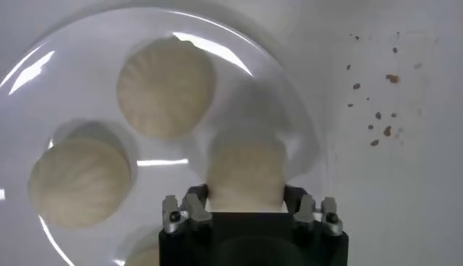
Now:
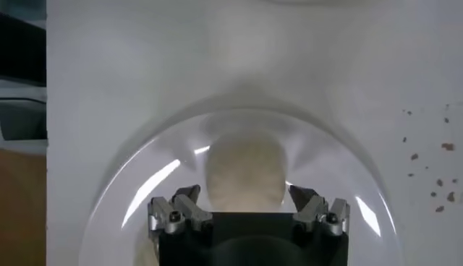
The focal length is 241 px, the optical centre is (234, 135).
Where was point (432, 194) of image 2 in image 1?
[370, 126]
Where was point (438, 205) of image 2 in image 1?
[374, 139]
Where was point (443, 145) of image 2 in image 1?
[387, 77]
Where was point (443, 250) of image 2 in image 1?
[371, 183]
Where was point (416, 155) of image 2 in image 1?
[358, 85]
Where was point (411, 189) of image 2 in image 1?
[350, 120]
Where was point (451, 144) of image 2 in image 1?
[396, 75]
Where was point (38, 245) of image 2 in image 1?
hidden
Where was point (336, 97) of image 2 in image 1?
[280, 13]
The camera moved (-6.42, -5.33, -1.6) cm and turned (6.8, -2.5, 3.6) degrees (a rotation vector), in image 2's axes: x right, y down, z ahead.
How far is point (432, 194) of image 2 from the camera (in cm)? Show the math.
Match in image 1: (370, 126)
Lens distortion: small
With the camera's turn undone = (370, 126) rotated by (-6.8, 2.5, -3.6) degrees = (384, 146)
Disparity in x = 384 − 432 = -48 px
Pixels from centre = 384 − 234 = 150 px
Depth = (focal length × move right − pixels from centre × move ahead) ÷ disparity = (241 × (-6.42) − 150 × (-1.6)) ÷ (-48) = (-1547.22 − (-240)) ÷ (-48) = -1307.22 ÷ (-48) = 27.2 cm
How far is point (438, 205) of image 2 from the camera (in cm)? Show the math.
Match in image 1: (374, 139)
Lens distortion: small
With the camera's turn undone = (374, 139) rotated by (-6.8, 2.5, -3.6) degrees = (390, 159)
Disparity in x = 390 − 438 = -48 px
Pixels from centre = 390 − 234 = 156 px
Depth = (focal length × move right − pixels from centre × move ahead) ÷ disparity = (241 × (-6.42) − 156 × (-1.6)) ÷ (-48) = (-1547.22 − (-249.6)) ÷ (-48) = -1297.62 ÷ (-48) = 27.0 cm
